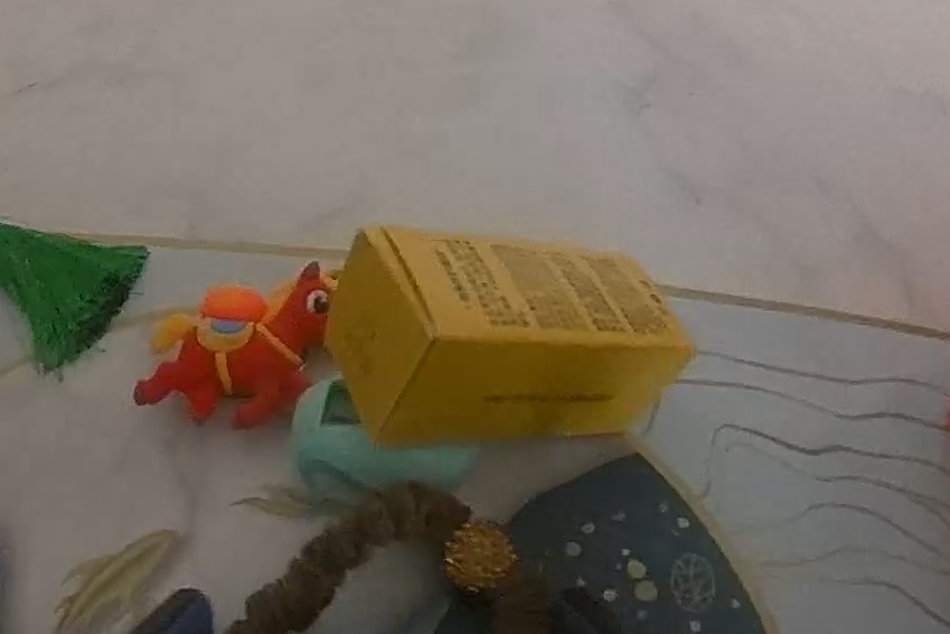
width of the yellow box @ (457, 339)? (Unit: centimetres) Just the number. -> 4.0
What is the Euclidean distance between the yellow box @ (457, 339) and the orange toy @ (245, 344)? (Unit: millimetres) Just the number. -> 67
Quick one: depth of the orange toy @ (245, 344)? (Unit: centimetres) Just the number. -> 19.1
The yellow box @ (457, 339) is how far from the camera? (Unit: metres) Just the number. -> 0.141
